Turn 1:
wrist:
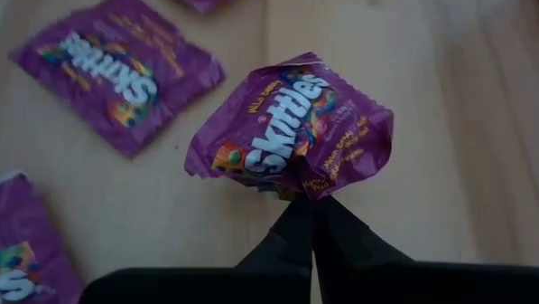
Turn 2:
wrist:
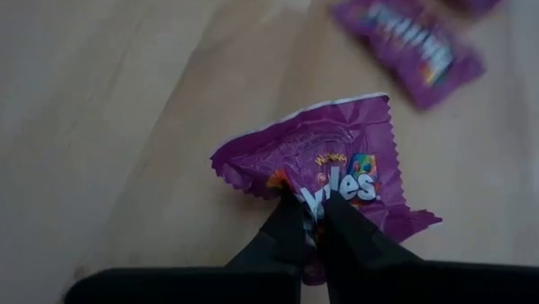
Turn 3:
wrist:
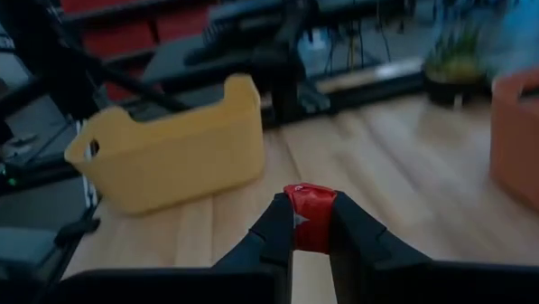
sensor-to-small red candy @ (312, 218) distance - 9.6 cm
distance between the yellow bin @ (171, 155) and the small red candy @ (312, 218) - 32.6 cm
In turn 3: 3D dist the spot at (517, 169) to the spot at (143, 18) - 238.8 cm
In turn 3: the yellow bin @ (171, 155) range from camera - 38.8 cm
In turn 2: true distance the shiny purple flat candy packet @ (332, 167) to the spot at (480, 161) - 9.1 cm
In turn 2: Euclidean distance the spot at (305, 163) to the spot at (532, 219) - 12.2 cm
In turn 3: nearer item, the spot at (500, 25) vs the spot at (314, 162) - the spot at (314, 162)
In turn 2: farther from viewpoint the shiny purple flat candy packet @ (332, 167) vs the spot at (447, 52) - the spot at (447, 52)
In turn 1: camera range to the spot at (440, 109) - 17.6 cm
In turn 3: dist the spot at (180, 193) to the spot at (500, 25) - 393.7 cm
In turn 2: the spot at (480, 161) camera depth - 14.6 cm
